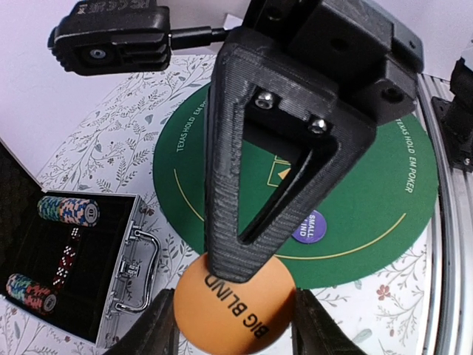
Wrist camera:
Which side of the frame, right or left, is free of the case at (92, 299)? right
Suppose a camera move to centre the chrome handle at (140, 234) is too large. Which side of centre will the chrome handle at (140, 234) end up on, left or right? right
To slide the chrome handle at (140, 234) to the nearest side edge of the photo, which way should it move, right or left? left
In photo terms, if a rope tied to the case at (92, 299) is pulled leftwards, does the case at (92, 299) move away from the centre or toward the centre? away from the centre
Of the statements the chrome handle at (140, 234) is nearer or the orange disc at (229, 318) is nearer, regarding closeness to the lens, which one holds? the orange disc is nearer
